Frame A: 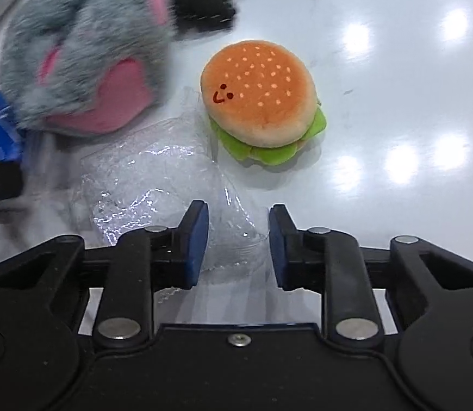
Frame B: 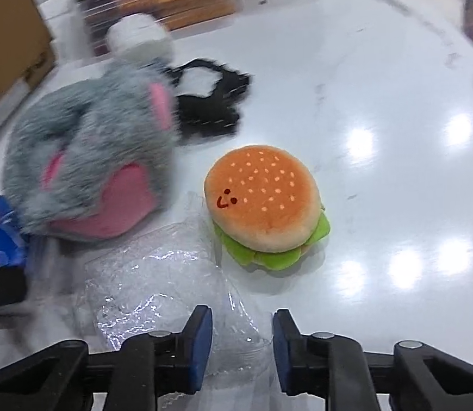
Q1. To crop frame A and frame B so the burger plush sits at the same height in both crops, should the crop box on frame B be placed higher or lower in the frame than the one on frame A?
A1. lower

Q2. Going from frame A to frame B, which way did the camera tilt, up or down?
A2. up

